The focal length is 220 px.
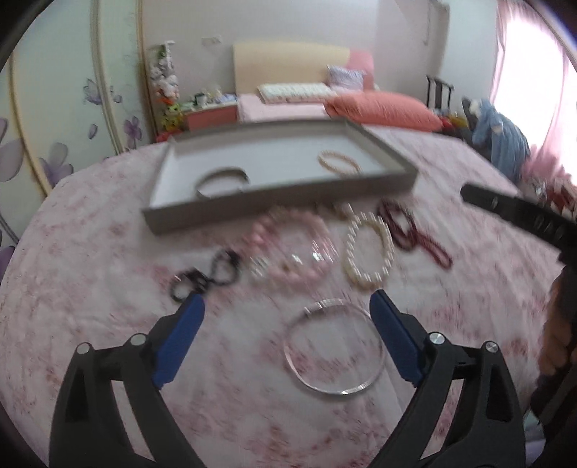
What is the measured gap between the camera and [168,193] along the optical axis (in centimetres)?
24.9

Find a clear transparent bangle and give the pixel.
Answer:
[333, 347]

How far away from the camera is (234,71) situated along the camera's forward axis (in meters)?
1.610

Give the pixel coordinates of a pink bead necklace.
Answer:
(288, 245)

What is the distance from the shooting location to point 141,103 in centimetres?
141.1

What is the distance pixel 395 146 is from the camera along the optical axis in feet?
1.241

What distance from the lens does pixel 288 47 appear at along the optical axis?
1547 mm

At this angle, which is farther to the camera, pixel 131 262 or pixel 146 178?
pixel 146 178

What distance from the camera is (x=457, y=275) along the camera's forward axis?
17.3cm

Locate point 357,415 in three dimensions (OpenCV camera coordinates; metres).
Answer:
(0.045, 0.115, 0.100)

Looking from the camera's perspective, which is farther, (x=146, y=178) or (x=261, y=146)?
(x=261, y=146)

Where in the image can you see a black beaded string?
[203,278]

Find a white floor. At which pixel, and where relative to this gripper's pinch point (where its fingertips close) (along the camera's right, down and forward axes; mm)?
(252,342), offset (-24, 38, 7)

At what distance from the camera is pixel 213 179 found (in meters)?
0.265

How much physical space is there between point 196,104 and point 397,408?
85.84 inches

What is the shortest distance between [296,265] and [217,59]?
2.246 meters

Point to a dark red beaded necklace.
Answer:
[414, 230]

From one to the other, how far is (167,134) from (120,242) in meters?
1.947

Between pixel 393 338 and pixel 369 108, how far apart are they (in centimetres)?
130.3

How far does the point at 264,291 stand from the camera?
16.6 cm

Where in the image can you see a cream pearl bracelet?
(367, 250)

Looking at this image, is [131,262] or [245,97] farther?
[245,97]

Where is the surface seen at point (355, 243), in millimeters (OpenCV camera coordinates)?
(64, 8, 202)
